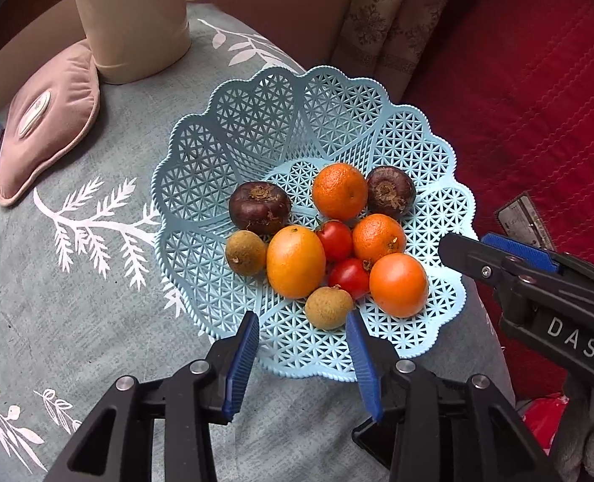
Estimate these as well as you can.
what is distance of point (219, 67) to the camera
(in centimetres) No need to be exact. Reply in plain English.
Along the camera's viewing axis, point (219, 67) is 22 cm out.
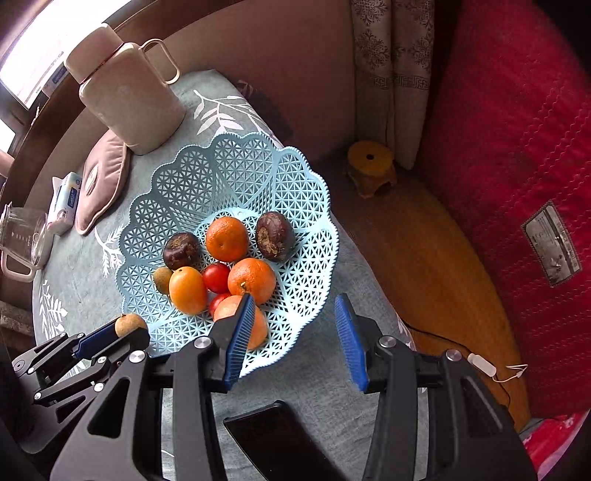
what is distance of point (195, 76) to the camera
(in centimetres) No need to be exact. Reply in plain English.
Along the camera's viewing axis, point (195, 76) is 36 cm out.
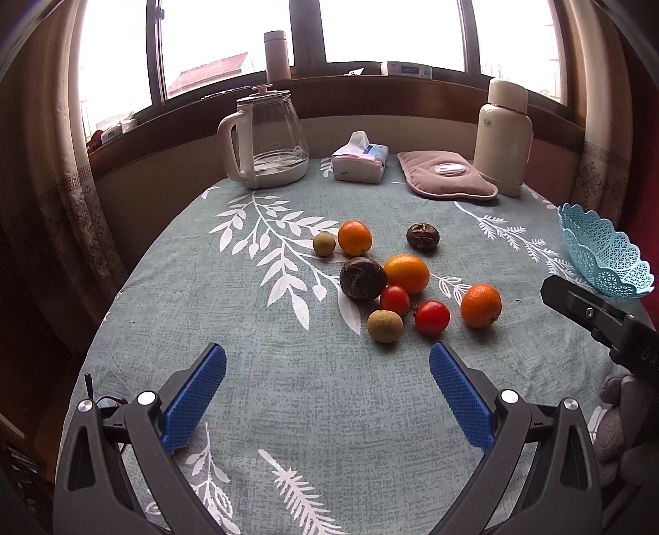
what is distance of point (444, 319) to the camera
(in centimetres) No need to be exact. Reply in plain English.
Along the camera's viewing axis, point (444, 319) is 18 cm out.
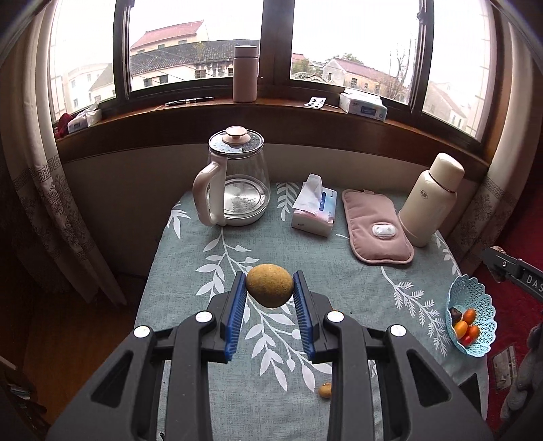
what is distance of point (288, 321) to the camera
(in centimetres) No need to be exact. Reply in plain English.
Along the camera's viewing axis, point (288, 321) is 33 cm out.
